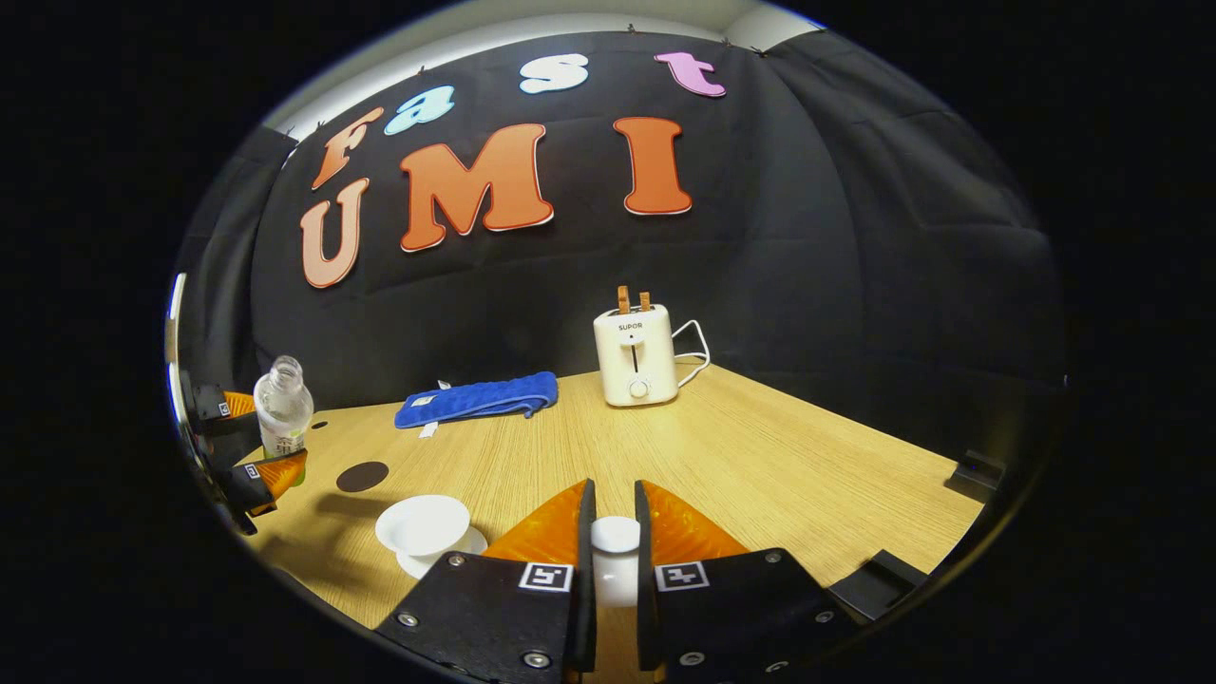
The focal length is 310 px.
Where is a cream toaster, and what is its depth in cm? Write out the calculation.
Position in the image: (635, 356)
Endpoints: (597, 352), (672, 340)
Apparent size = √((672 − 597)² + (352 − 340)²) = 76 px
Physical size ≈ 12.3 cm
Depth = focal length × physical size / apparent size = 310 × 12.3 / 76 = 50.2 cm
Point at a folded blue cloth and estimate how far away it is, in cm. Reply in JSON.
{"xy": [470, 399], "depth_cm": 55.9}
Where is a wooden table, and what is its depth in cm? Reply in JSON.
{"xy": [760, 465], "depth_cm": 26.5}
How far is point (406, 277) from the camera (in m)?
0.608
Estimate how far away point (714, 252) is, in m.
0.706
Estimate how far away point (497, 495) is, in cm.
27.7
